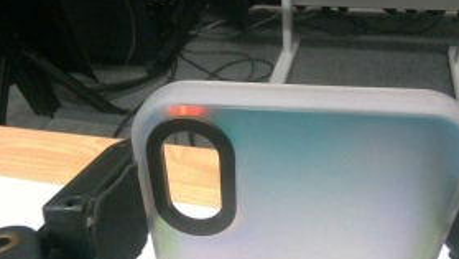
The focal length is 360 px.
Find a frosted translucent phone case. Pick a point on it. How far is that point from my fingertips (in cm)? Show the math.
Where the fingertips would meet: pixel (282, 158), depth ≈ 11.2 cm
Frosted translucent phone case: pixel (318, 221), depth ≈ 8.0 cm
Forward = object depth − fingertip depth = 8.0 − 11.2 = -3.2 cm
Right of the fingertips ≈ 0.6 cm
Down from the fingertips ≈ 1.2 cm
Distance = √(forward² + right² + down²) = √((-3.2)² + 0.6² + 1.2²) = 3.5 cm
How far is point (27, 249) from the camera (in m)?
0.060
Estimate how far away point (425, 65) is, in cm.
160.1
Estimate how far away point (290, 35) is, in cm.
163.5
